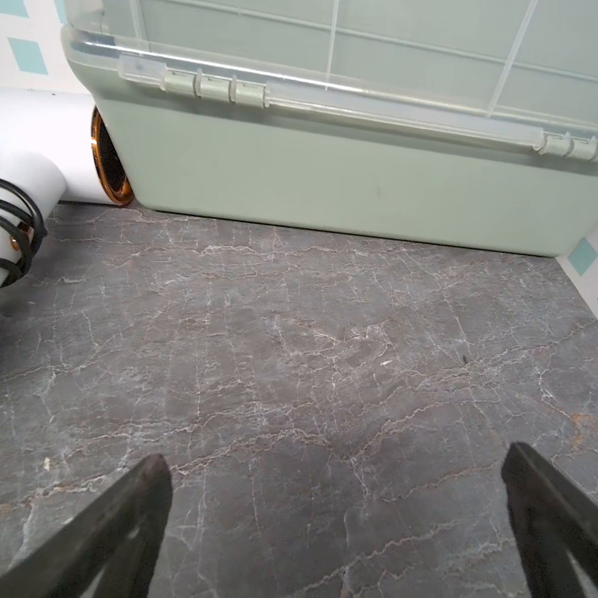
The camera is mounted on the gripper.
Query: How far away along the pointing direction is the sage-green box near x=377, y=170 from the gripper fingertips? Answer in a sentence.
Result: That'd be 19.3 cm.
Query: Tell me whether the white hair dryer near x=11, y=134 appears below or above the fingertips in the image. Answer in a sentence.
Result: The white hair dryer near x=11, y=134 appears above the fingertips in the image.
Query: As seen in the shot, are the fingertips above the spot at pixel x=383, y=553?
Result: Yes.
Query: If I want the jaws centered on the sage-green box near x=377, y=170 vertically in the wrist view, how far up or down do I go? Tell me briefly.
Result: 5.1 cm up relative to the gripper axis.
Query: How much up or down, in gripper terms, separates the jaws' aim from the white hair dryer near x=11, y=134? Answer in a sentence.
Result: I'd say 7.4 cm up.
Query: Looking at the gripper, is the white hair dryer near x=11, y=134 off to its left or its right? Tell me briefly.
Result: My answer: left.
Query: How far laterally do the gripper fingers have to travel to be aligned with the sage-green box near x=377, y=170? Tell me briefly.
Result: 3.2 cm right.
